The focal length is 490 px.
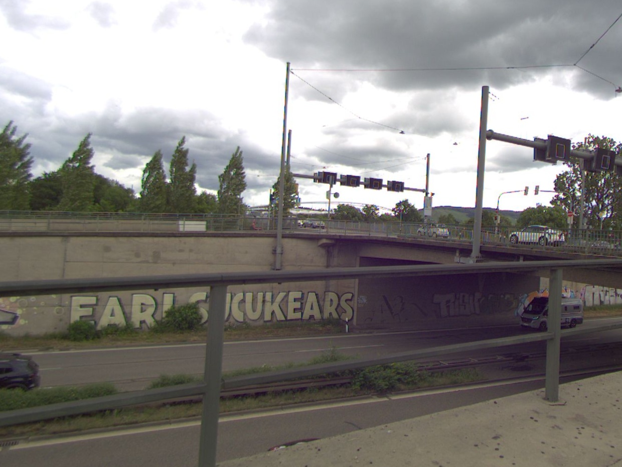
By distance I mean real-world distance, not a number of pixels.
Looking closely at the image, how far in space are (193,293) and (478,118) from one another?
2089 cm

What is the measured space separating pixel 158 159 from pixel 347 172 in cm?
2221

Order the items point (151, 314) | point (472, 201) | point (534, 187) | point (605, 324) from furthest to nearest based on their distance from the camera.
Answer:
point (534, 187)
point (605, 324)
point (151, 314)
point (472, 201)

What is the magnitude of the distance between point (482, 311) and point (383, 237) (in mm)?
16930

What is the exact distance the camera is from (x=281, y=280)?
119 ft

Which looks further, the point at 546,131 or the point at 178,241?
the point at 178,241

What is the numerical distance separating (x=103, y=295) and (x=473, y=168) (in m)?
22.9

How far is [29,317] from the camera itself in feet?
98.4

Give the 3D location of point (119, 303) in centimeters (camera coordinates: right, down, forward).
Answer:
(-1164, 410, 3186)

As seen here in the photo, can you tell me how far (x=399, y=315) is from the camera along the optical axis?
132ft

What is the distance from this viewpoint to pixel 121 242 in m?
31.8

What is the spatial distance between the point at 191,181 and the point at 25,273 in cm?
2181

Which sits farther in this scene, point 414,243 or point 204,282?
point 204,282

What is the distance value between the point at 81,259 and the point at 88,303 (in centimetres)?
250

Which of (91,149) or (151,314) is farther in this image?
(91,149)

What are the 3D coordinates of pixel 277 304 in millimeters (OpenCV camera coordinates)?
(-2318, 4840, 36028)

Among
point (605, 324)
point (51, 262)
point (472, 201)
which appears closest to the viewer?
point (472, 201)

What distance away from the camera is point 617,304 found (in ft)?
174

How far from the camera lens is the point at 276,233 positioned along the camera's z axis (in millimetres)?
35506

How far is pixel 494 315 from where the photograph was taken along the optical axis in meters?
43.5

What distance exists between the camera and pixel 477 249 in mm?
26337

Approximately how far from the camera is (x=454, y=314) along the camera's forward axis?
42.8 meters

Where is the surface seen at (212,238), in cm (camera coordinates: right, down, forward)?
(-652, 32, 3404)
